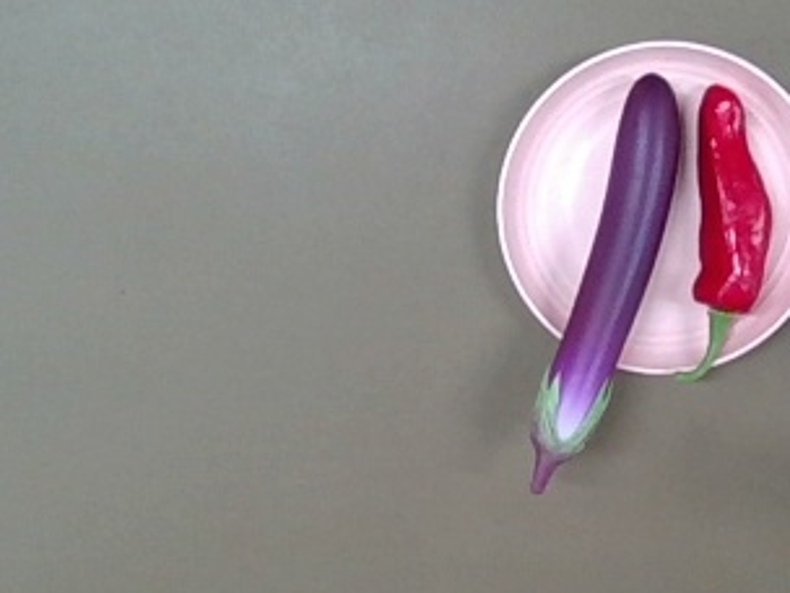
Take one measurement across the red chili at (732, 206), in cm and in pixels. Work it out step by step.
True span ≈ 14.6 cm
Edges: (721, 352), (740, 106)
Apparent span = sqrt((740 - 721)^2 + (352 - 106)^2) = 247 px
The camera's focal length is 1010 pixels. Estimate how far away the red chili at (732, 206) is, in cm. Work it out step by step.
Distance = focal length * true span / apparent span = 1010 * 14.6 / 247 = 59.7 cm
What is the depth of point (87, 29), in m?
0.629
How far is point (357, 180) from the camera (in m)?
0.633
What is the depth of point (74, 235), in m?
0.647
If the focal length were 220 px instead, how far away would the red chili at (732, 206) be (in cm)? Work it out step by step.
Distance = focal length * true span / apparent span = 220 * 14.6 / 247 = 13.0 cm
